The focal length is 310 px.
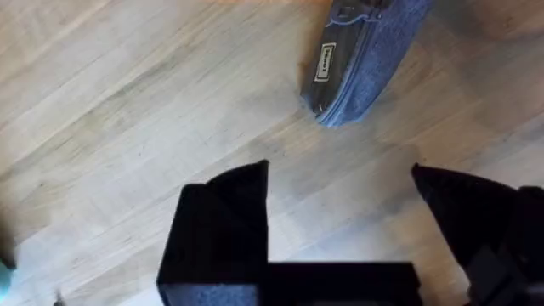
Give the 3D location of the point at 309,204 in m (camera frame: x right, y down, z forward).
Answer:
(0.047, 0.057, 0.365)

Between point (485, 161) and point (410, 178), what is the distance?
0.262ft

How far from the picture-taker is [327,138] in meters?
0.356

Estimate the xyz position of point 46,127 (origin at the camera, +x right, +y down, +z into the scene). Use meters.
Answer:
(-0.287, -0.037, 0.397)

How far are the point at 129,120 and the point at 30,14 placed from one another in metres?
0.183

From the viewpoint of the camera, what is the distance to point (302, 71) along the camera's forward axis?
35.2 centimetres

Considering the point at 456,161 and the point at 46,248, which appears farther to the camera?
the point at 46,248

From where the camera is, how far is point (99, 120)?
387 millimetres

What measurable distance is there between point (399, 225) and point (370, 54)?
19.7 centimetres

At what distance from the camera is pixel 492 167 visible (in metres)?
0.337

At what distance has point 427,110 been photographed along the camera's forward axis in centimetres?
34.0

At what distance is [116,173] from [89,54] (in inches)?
5.90

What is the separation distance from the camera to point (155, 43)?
0.369 m

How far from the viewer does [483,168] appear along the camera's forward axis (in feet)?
1.111

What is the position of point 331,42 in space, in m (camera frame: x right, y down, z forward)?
(0.061, -0.113, 0.305)

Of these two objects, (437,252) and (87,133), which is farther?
(87,133)

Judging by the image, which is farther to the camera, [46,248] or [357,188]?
[46,248]

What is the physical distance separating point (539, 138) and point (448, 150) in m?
0.091

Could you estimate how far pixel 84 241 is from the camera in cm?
40.4

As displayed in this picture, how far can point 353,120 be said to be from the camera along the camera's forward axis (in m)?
0.328

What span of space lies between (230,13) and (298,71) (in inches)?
4.07
